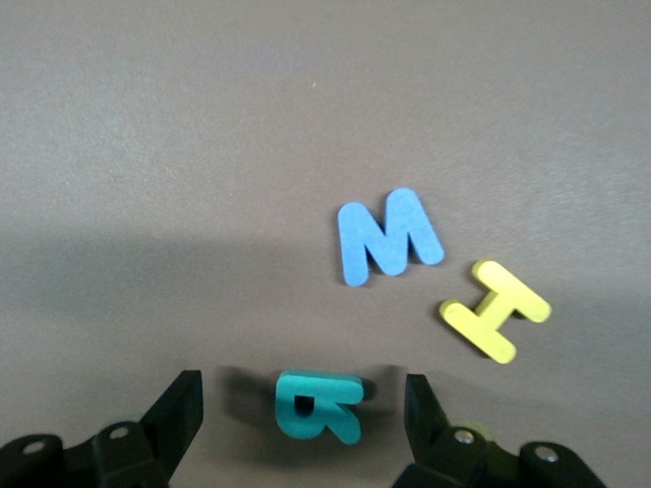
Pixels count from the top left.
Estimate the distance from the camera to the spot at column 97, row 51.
15.8 centimetres.
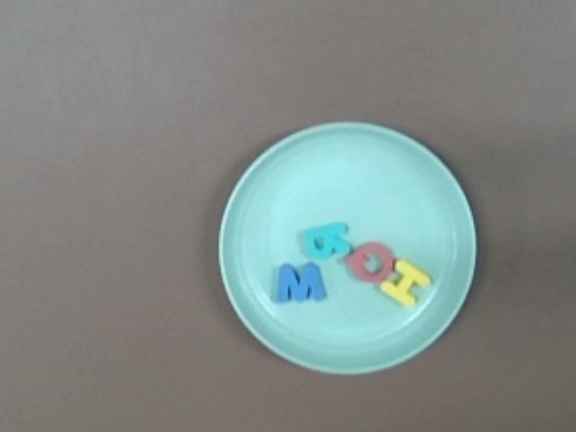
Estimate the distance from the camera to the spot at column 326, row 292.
63.2 centimetres.
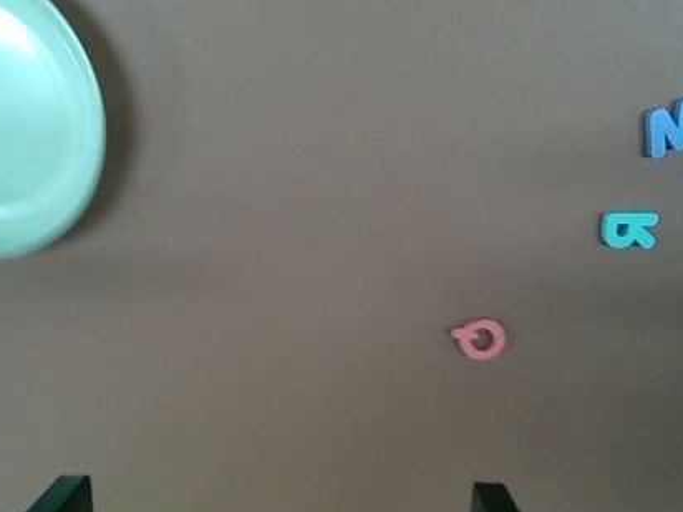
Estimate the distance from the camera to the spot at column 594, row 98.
42.4 centimetres.
